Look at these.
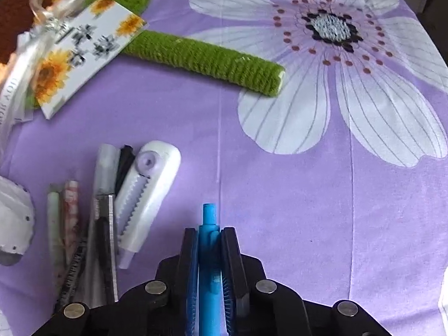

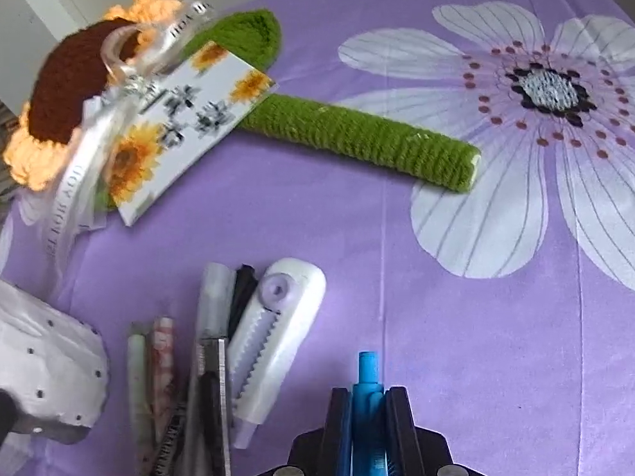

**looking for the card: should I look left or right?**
left

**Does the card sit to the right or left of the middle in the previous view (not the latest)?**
left

